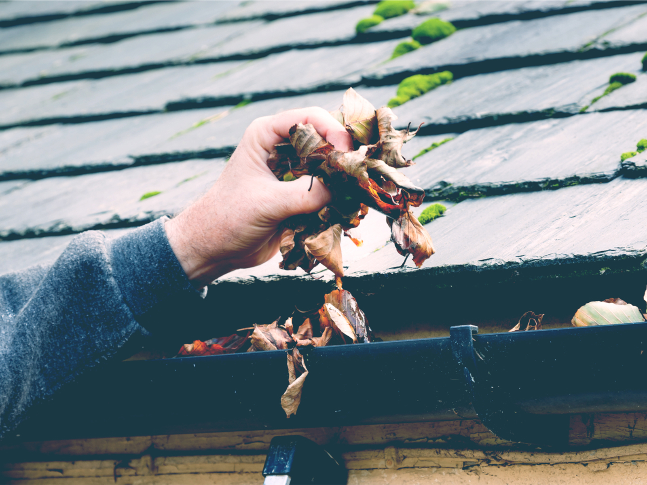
Straight-line distance, the cluster of dead leaves at (x=351, y=187) to the gutter bracket at (x=500, y=401): 8.8 in.
Straight-line distance, the green moss clump at (x=419, y=86) to the surface at (x=75, y=304): 21.7 in.
Straight-line distance, the surface at (x=277, y=308) to the surface at (x=91, y=270): 7.3 in.
Measured from the camera, the cluster of dead leaves at (x=351, y=187) is 25.6 in away.
Out of the gutter bracket and the green moss clump at (x=419, y=86), closest to the camera is the gutter bracket.
